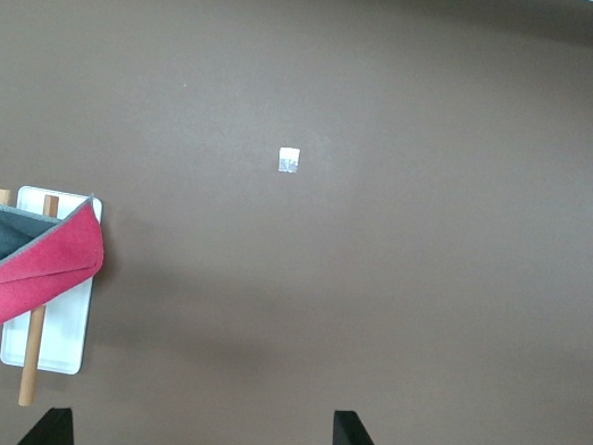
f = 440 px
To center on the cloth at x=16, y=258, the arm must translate left.
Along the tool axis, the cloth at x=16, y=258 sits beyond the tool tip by 27.8 cm.
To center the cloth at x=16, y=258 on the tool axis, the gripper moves 20.7 cm to the left and 3.2 cm up.
